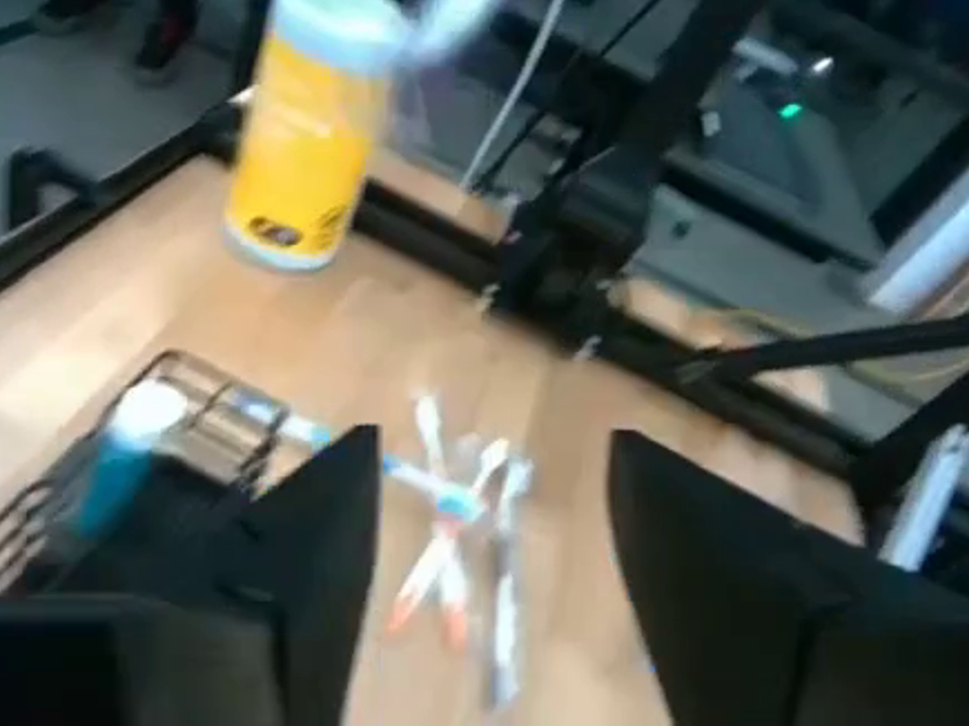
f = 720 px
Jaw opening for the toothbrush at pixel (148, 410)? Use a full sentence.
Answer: Side to side, the width of the toothbrush at pixel (148, 410) is about 0.9in.
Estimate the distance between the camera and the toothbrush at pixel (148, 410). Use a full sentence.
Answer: The distance between the lens and the toothbrush at pixel (148, 410) is 11.7in.
